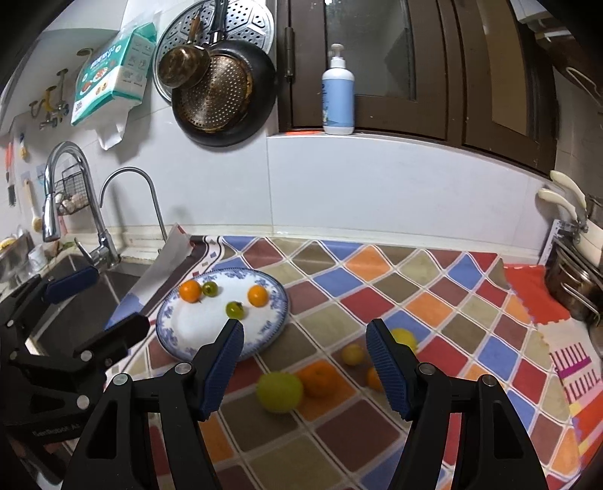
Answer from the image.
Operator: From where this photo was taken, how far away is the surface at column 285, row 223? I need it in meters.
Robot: 0.484
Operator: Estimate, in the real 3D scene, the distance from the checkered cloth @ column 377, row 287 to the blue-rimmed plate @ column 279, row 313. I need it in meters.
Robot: 0.183
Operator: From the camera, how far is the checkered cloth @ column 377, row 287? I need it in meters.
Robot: 0.402
